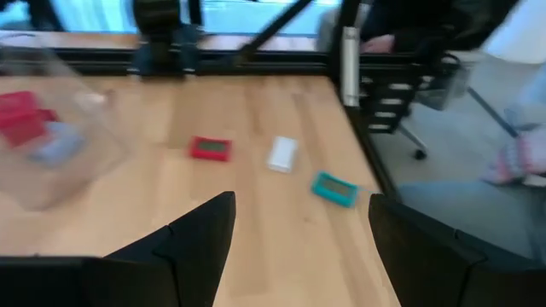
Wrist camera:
After a vertical flip of this frame, where would the basket @ [63, 145] appear: right or left? Answer: left
To set a sponge in the opposite half of the image from the red block @ [21, 120], should the robot put it in the right or left half? Answer: right
Held up as a printed transparency and seen from its printed side, which side of the white block @ [285, 145] would the red block @ [21, 120] be on, right or left? Answer: left
Pushed sideways the short way to the frame's border, which border does the basket @ [63, 145] hit, right or left? Answer: left
